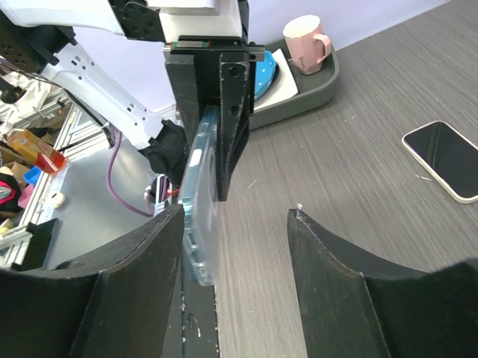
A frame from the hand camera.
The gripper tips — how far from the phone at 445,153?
Roughly 448 mm.

